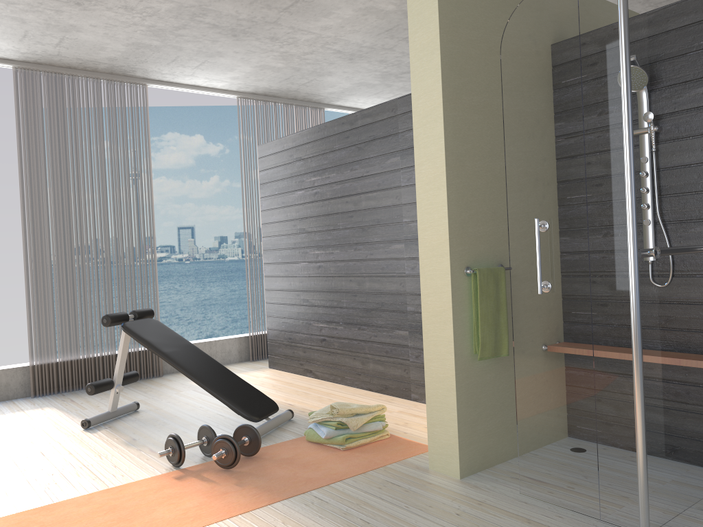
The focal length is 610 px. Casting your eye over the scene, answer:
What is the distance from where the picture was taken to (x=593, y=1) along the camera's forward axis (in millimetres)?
2208

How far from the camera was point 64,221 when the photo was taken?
520 centimetres

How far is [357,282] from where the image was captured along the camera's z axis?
15.5 feet

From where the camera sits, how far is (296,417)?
402 centimetres

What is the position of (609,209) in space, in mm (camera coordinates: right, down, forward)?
(933, -195, 2197)

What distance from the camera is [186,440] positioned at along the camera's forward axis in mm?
3615

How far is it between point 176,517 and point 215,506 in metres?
0.17

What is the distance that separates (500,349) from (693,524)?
1.02m

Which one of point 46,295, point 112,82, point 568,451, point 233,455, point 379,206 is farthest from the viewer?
point 112,82

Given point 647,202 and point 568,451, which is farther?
point 568,451

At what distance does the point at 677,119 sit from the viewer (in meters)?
2.35

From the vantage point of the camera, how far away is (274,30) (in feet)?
15.0

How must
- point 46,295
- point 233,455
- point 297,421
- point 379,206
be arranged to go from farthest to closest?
point 46,295 > point 379,206 > point 297,421 > point 233,455

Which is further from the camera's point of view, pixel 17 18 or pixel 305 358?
pixel 305 358

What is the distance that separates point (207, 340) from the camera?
6.12 m

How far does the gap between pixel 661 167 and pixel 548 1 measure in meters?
0.77

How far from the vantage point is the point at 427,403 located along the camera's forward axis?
2.94m

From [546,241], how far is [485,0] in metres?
1.33

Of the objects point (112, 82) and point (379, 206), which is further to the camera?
point (112, 82)

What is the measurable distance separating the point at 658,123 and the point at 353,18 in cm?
274

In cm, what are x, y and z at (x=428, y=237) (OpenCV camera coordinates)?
(37, -12, 288)

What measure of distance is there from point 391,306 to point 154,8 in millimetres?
2605

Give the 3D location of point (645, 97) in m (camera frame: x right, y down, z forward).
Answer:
(1.06, -0.60, 2.20)
